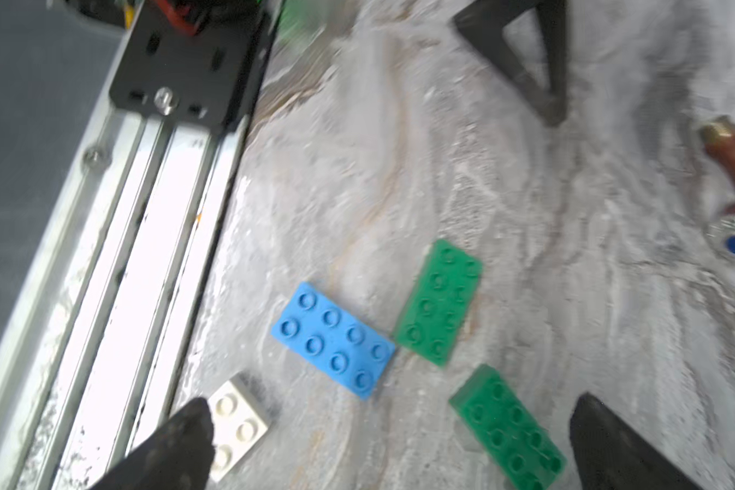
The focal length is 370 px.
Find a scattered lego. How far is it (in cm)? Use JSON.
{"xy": [333, 339], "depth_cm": 21.4}
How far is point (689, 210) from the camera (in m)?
0.29
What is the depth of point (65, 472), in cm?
19.0
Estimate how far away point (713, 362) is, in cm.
26.9
